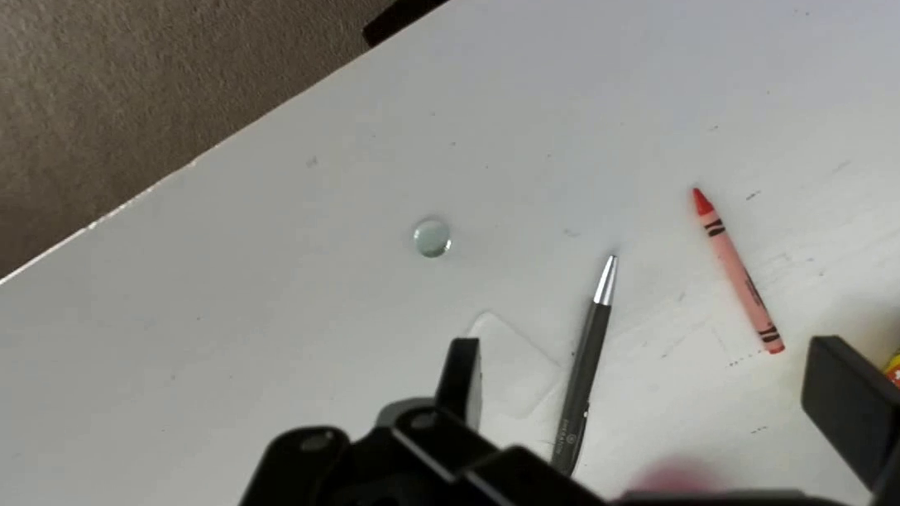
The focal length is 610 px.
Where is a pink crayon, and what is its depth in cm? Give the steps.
Position in the image: (720, 240)
Edge pixels: (694, 189), (777, 352)
Size in pixels = sqrt((777 - 694)^2 + (352 - 189)^2) = 183 px
Actual size: about 9.2 cm
Depth = focal length * actual size / size in pixels = 610 * 9.2 / 183 = 30.7 cm
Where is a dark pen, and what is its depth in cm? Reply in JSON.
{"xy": [588, 354], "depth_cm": 30.7}
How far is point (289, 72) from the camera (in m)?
1.135
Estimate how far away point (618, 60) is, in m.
0.292
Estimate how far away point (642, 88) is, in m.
0.294
